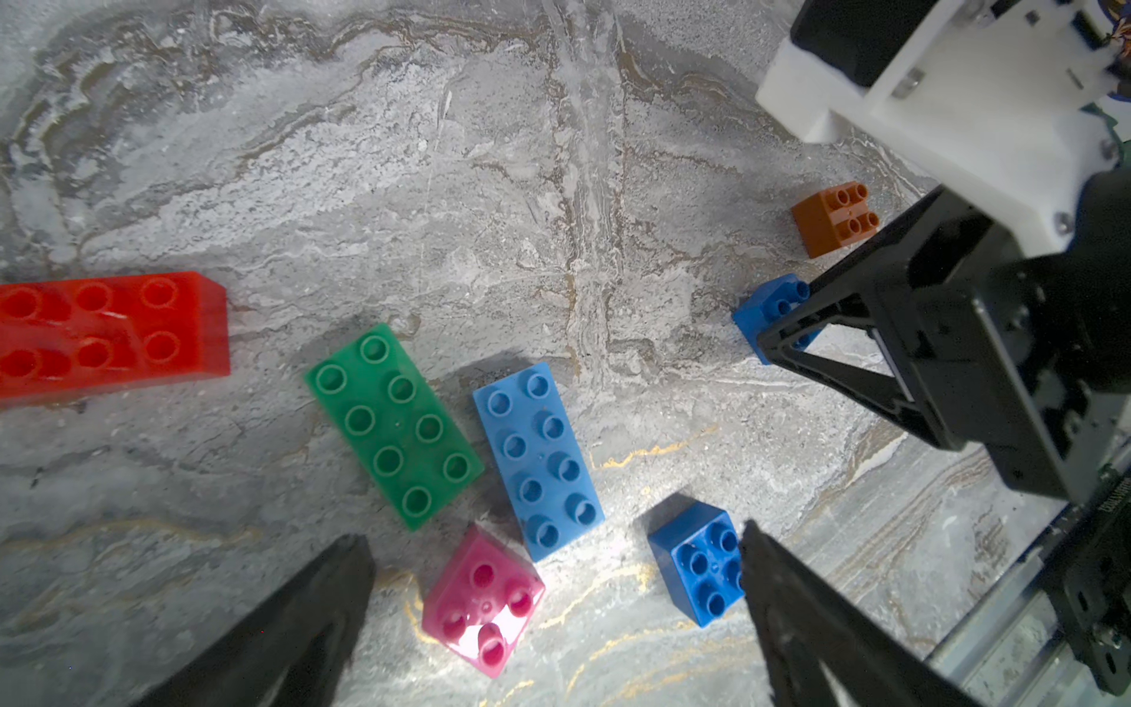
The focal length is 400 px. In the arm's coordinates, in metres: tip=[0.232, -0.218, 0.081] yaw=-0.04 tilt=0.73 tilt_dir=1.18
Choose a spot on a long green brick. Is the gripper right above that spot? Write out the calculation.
Long green brick: at (393, 426)
Where the gripper would land: (514, 512)
Offset right in the image ≈ -0.044 m
Offset up in the image ≈ 0.029 m
Image right, in the arm's axes = (cos(yaw), sin(yaw)) = (cos(-0.04), sin(-0.04)) = (0.999, -0.040)
Image up, in the arm's axes = (-sin(yaw), cos(yaw)) = (0.040, 0.999)
Move = offset right × image right + offset up × image up = -0.044 × (0.999, -0.040) + 0.029 × (0.040, 0.999) = (-0.043, 0.031) m
New position = tip + move = (0.232, -0.218) + (-0.043, 0.031) = (0.189, -0.187) m
Distance to move = √((-0.043)² + 0.031²) = 0.053 m
Lined up (within 0.02 m)? 0.053 ≥ 0.02, so no
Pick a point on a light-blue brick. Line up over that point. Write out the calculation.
Light-blue brick: at (538, 458)
Where the gripper would land: (514, 512)
Offset right in the image ≈ 0.008 m
Offset up in the image ≈ 0.017 m
Image right, in the arm's axes = (cos(yaw), sin(yaw)) = (cos(-0.04), sin(-0.04)) = (0.999, -0.040)
Image up, in the arm's axes = (-sin(yaw), cos(yaw)) = (0.040, 0.999)
Move = offset right × image right + offset up × image up = 0.008 × (0.999, -0.040) + 0.017 × (0.040, 0.999) = (0.009, 0.017) m
New position = tip + move = (0.232, -0.218) + (0.009, 0.017) = (0.241, -0.201) m
Distance to move = √(0.009² + 0.017²) = 0.019 m
Already lined up (within 0.02 m)? 0.019 < 0.02, so yes
